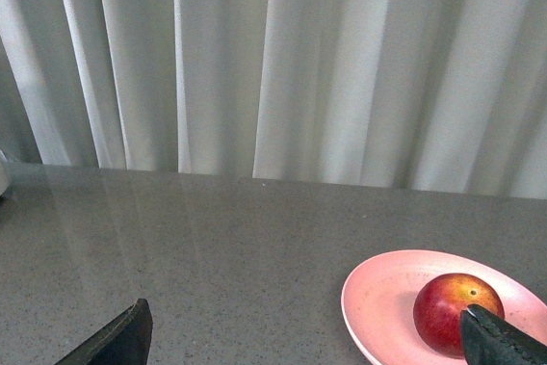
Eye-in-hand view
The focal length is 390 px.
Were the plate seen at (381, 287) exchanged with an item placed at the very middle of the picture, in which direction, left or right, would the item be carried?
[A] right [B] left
A
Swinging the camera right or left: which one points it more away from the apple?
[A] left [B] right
A
